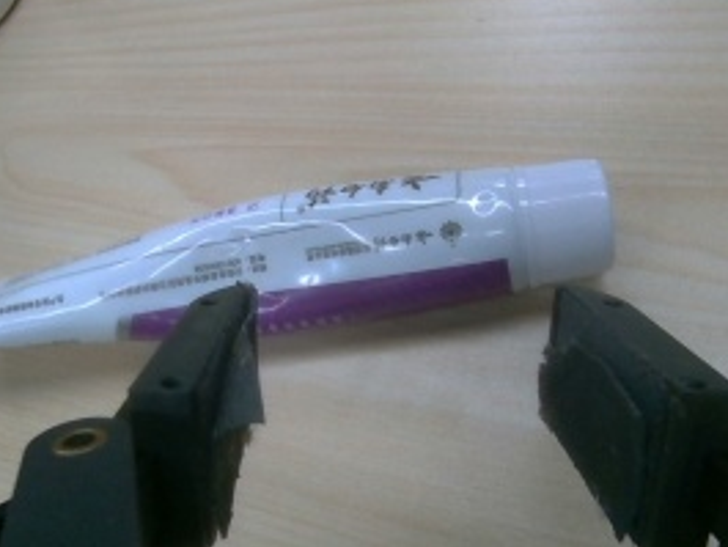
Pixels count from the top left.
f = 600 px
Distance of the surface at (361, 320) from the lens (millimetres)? About 154mm from the camera.
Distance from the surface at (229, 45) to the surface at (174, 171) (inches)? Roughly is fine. The distance is about 2in.
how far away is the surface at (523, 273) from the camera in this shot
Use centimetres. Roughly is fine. About 14cm from the camera.
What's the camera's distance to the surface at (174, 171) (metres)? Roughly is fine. That's 0.21m.
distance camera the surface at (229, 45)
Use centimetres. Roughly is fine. Somewhere near 23cm.
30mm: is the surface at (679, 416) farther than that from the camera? yes
